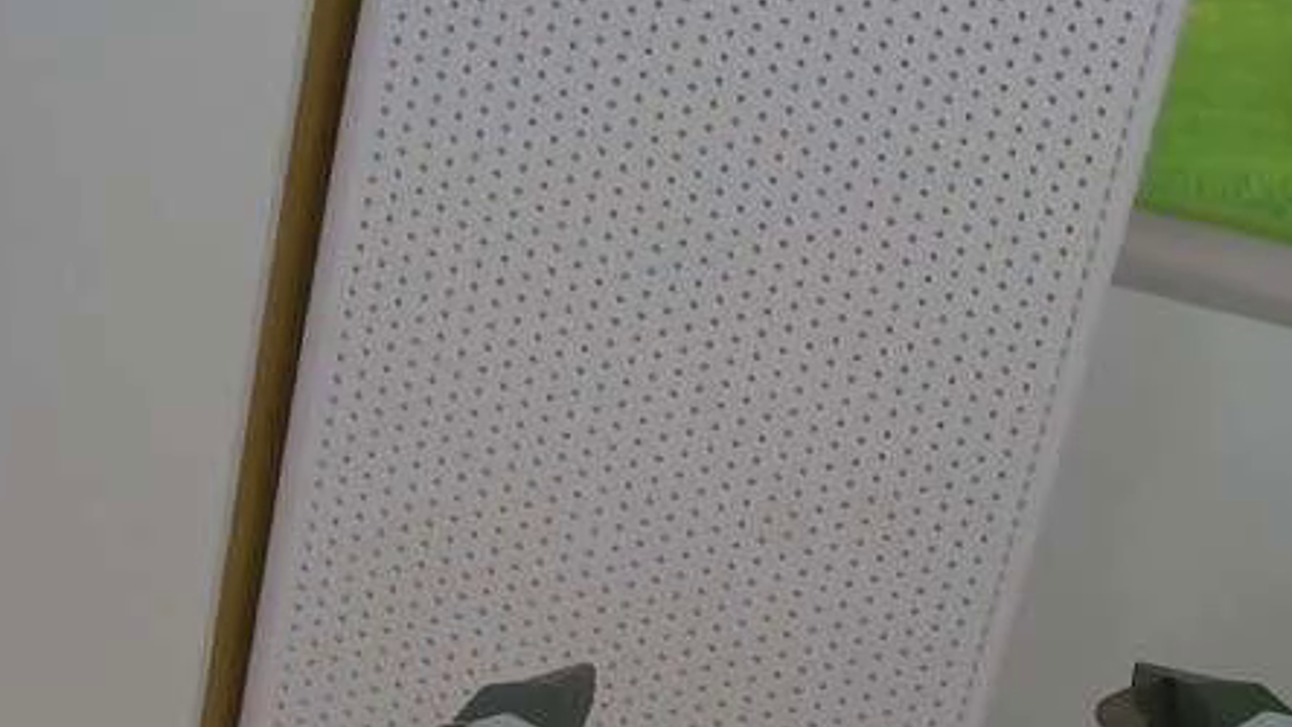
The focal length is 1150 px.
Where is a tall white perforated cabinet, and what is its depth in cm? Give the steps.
Position in the image: (746, 260)
Edge pixels: (328, 235), (1084, 368)
Apparent size = sqrt((1084 - 328)^2 + (368 - 235)^2) = 768 px
Real size ≈ 53.6 cm
Depth = focal length * real size / apparent size = 1150 * 53.6 / 768 = 80.3 cm
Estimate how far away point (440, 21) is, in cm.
77.5
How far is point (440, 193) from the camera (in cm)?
79.4
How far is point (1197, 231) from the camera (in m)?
1.242
